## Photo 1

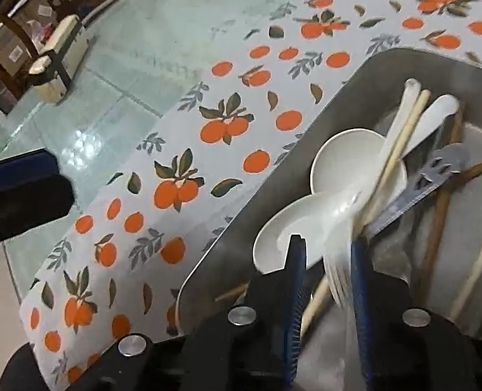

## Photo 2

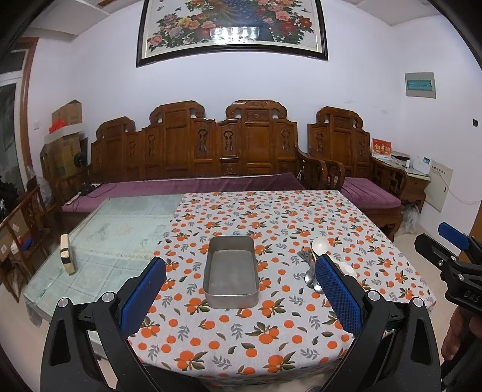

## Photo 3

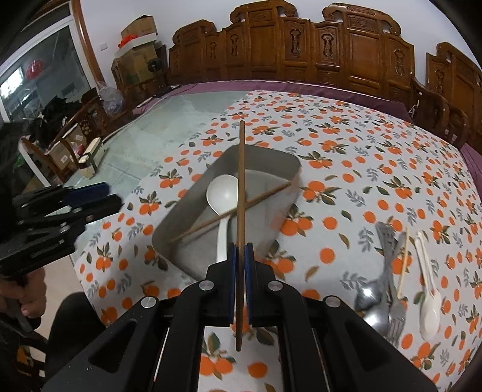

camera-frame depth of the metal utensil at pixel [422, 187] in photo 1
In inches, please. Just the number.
6.6
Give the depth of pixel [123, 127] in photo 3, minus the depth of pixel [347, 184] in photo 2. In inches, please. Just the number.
-23.6
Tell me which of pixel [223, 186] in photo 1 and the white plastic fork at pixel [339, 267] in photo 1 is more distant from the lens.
pixel [223, 186] in photo 1
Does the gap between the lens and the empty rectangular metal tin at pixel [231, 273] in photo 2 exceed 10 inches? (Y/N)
Y
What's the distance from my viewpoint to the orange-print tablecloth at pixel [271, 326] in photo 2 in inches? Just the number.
12.7
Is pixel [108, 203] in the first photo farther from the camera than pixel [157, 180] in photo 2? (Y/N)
N
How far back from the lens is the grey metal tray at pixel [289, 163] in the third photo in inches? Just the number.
10.4
